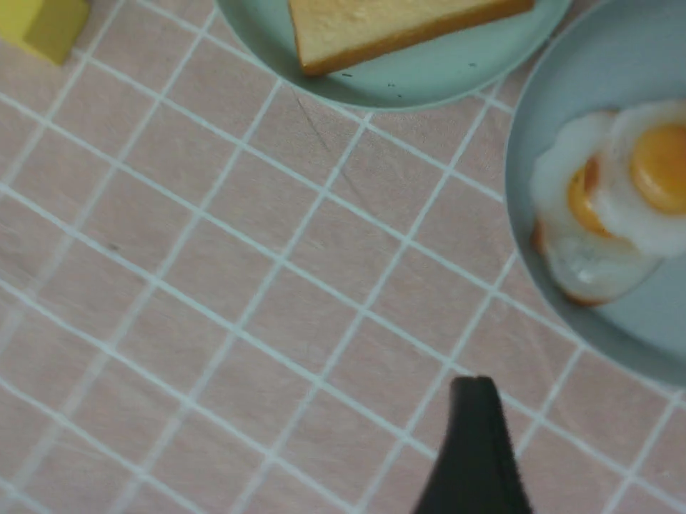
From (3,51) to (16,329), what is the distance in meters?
0.147

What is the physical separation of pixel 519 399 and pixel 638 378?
2.15 inches

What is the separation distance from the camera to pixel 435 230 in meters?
0.311

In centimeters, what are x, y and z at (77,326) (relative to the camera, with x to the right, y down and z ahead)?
(-13.0, 3.4, 32.4)

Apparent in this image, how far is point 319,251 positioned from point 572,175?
4.91 inches

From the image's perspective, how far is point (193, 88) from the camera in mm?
335

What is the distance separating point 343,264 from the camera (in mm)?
314

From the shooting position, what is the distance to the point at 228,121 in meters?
0.331

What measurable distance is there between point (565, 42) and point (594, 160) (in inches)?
2.26

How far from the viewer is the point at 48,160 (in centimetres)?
33.8

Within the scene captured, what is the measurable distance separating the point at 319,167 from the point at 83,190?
12.0 centimetres

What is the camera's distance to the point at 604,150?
288 millimetres

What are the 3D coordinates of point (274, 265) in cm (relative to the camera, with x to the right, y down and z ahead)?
(-3.4, 0.4, 31.8)

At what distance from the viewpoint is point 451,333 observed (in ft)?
0.997

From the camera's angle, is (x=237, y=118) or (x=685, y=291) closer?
(x=685, y=291)

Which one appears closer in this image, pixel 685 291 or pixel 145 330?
pixel 685 291

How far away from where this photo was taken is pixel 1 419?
0.321m

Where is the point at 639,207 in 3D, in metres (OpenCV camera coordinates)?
(0.131, -0.022, 0.283)

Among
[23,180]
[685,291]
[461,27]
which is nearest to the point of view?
[685,291]

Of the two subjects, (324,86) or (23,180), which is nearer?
(324,86)

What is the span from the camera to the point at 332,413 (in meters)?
0.305

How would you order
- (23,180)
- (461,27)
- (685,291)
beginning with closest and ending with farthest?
(685,291) → (461,27) → (23,180)

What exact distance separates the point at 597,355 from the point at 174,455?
20.4 centimetres
